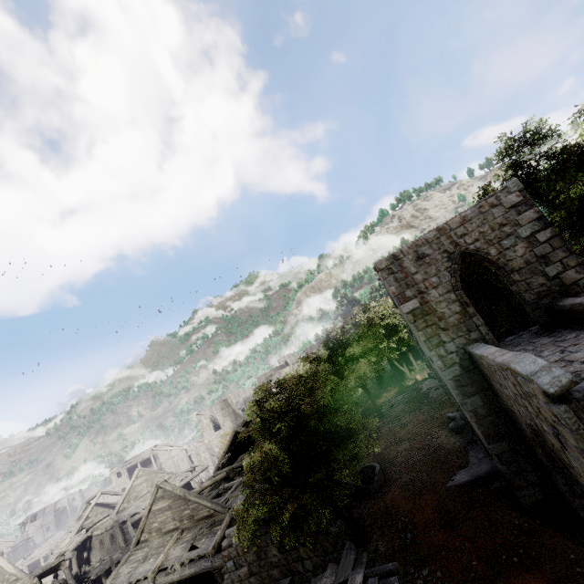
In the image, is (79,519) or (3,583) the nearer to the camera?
(3,583)

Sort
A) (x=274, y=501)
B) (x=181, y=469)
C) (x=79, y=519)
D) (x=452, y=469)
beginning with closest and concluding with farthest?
(x=274, y=501) < (x=452, y=469) < (x=79, y=519) < (x=181, y=469)

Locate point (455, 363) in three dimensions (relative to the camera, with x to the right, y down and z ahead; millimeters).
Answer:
(6271, 2743, 11180)

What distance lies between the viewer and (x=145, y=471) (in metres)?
35.8

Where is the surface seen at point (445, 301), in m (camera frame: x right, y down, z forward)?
(6.04, 0.38, 11.48)

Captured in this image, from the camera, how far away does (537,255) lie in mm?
10641

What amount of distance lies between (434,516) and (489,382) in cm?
609

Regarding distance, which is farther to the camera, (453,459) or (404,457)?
(404,457)

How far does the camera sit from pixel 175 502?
61.1 feet

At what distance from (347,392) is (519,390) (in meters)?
7.42

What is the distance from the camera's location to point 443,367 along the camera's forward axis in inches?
443

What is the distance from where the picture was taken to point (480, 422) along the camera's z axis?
10.8 meters

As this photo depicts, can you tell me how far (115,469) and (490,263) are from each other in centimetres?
6494

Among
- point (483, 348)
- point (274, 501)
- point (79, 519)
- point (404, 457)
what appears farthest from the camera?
point (79, 519)

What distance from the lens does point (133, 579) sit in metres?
16.7

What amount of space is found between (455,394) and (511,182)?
8344 mm

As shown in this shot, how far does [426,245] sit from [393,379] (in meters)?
28.0

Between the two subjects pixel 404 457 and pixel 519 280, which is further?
pixel 404 457

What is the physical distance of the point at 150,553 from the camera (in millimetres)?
18188

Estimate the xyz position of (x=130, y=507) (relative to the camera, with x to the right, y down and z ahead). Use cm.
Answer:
(-1794, 2390, 3234)

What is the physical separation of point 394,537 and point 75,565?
36.8 m

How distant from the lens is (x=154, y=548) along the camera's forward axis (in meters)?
18.4

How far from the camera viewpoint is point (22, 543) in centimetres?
5875
